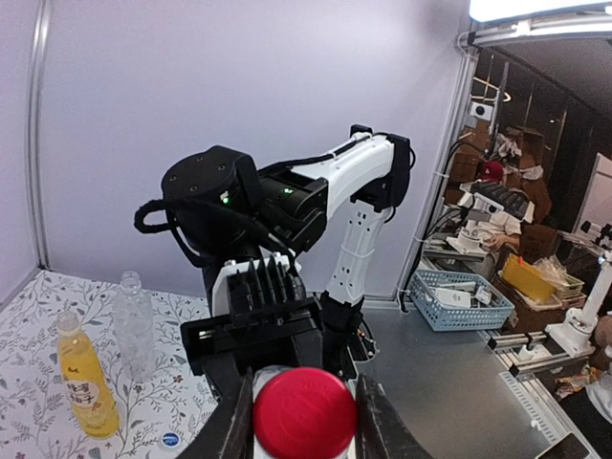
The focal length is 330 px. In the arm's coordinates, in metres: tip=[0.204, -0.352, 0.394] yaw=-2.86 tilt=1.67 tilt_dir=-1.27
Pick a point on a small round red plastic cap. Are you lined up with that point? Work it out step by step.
Small round red plastic cap: pixel (304, 410)
Spot straight below the gripper: below the image
Error right in the image ≈ -0.001 m
Error up in the image ≈ -0.014 m, ignoring height (the point only appears above the landing spot because of the viewpoint)
Image right, in the arm's axes = (cos(yaw), sin(yaw)) = (cos(-2.86), sin(-2.86)) = (-0.961, -0.278)
Image up, in the arm's axes = (-sin(yaw), cos(yaw)) = (0.278, -0.961)
Move = error right · image right + error up · image up = -0.001 · (-0.961, -0.278) + (-0.014) · (0.278, -0.961) = (-0.003, 0.014) m
Goal = tip + move = (0.204, -0.352) + (-0.003, 0.014) = (0.201, -0.338) m
Length of the move = √((-0.003)² + 0.014²) = 0.014 m
Lined up (within 0.02 m)? 0.014 < 0.02, so yes
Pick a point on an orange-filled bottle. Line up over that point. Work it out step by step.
Orange-filled bottle: pixel (94, 406)
Spot straight below the gripper: below the image
Error right in the image ≈ -0.226 m
Error up in the image ≈ 0.152 m
Image right, in the arm's axes = (cos(yaw), sin(yaw)) = (cos(-2.86), sin(-2.86)) = (-0.961, -0.278)
Image up, in the arm's axes = (-sin(yaw), cos(yaw)) = (0.278, -0.961)
Move = error right · image right + error up · image up = -0.226 · (-0.961, -0.278) + 0.152 · (0.278, -0.961) = (0.259, -0.083) m
Goal = tip + move = (0.204, -0.352) + (0.259, -0.083) = (0.463, -0.435) m
Length of the move = √(0.259² + (-0.083)²) = 0.272 m
Already lined up (within 0.02 m)? 0.272 ≥ 0.02, so no
